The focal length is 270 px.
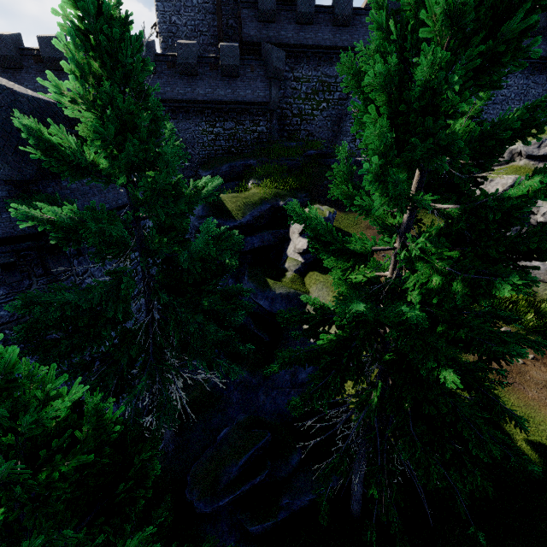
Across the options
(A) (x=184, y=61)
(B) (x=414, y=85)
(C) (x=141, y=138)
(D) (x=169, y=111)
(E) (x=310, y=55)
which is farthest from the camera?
(E) (x=310, y=55)

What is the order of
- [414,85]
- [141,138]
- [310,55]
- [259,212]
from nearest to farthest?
1. [414,85]
2. [141,138]
3. [259,212]
4. [310,55]

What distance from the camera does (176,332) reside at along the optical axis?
6359mm

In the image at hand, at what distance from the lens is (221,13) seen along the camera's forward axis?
74.8 feet

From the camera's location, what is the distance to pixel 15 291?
748 cm

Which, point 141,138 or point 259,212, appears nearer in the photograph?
point 141,138

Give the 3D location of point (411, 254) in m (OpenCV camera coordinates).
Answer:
(2.32, -0.32, 4.60)

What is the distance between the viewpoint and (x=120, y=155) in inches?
200

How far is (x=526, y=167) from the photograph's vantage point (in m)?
11.6

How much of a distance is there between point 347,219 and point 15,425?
1590 centimetres

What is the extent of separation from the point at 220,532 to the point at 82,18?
12.1 meters

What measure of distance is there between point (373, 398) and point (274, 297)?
7127 millimetres

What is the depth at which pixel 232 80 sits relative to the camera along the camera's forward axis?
2053 centimetres

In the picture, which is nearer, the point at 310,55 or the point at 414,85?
the point at 414,85

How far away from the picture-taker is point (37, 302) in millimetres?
5266

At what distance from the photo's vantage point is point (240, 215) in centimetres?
1429

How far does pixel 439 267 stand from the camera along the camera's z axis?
13.4 ft

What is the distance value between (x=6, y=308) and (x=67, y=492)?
3.50 metres

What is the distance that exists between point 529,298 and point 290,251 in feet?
33.8

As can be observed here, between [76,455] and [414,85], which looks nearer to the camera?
[76,455]

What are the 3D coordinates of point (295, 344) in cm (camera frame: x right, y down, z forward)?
(94, 307, 1177)

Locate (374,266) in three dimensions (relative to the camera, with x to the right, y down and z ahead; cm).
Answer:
(210, -15, 567)

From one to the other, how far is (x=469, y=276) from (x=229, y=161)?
19.8m
